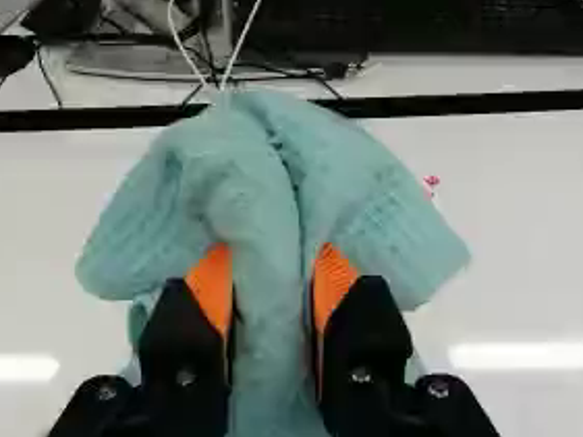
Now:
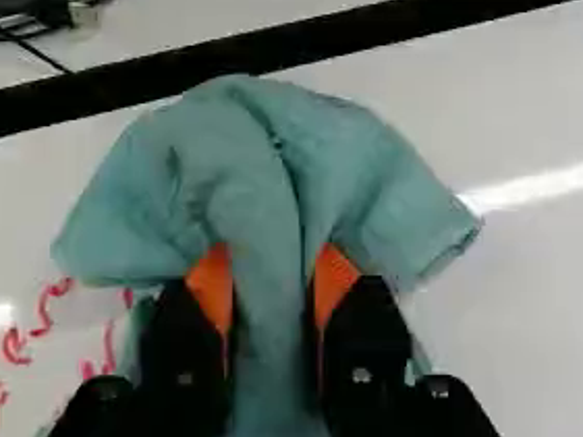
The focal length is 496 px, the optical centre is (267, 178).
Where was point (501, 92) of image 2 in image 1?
[564, 140]
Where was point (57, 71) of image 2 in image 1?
[335, 96]
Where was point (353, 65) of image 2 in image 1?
[485, 117]
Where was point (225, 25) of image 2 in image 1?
[418, 90]
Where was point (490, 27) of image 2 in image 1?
[560, 112]
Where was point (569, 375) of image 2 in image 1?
out of view
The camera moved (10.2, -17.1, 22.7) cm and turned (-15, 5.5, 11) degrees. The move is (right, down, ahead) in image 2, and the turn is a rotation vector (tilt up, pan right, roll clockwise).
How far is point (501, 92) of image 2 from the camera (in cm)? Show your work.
In image 1: (564, 140)
Lens distortion: small
Corrected for the turn = (564, 140) rotated by (15, -5.5, -11) degrees = (495, -44)
Parallax in y = -44 - 92 = -136 px
Pixels from centre = -44 - 178 = -222 px
Depth = (focal length * move down - pixels from centre * move ahead) / parallax = (496 * (-17.1) - (-222) * 22.7) / (-136) = (-8481.6 - (-5039.4)) / (-136) = -3442.2 / (-136) = 25.3 cm
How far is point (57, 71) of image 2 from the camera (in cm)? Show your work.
In image 1: (335, 96)
Lens distortion: small
Corrected for the turn = (335, 96) rotated by (15, -5.5, -11) degrees = (259, -53)
Parallax in x = 259 - 57 = 202 px
Pixels from centre = 259 - 267 = -8 px
Depth = (focal length * move right - pixels from centre * move ahead) / parallax = (496 * 10.2 - (-8) * 22.7) / 202 = (5059.2 - (-181.6)) / 202 = 5240.8 / 202 = 25.9 cm
